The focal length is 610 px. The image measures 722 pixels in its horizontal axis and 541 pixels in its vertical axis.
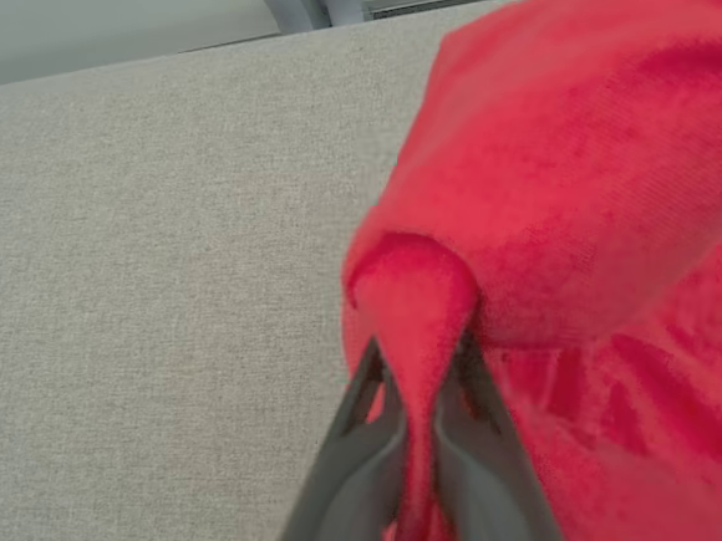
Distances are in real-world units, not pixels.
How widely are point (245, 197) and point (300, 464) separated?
0.463 feet

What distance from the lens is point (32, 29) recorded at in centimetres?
74.4

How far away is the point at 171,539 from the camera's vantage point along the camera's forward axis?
0.284 m

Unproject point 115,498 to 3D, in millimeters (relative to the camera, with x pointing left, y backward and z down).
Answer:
(118, -296, 109)

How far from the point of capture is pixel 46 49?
76.3 cm

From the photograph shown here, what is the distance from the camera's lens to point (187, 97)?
36.8cm

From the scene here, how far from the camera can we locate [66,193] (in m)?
0.363

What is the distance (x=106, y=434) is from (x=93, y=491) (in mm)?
27

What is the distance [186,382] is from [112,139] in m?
0.158

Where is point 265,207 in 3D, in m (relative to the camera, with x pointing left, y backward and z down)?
(0.050, -0.325, -0.033)

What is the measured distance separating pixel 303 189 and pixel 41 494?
20.0cm

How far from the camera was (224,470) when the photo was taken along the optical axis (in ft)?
0.940

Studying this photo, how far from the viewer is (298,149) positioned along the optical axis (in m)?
0.333

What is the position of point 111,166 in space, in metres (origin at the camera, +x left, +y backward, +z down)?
(0.143, -0.362, -0.060)

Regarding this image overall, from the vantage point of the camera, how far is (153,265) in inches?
12.97

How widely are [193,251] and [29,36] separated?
0.593 metres

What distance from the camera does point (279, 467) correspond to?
0.280m

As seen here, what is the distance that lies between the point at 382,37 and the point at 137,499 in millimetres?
273
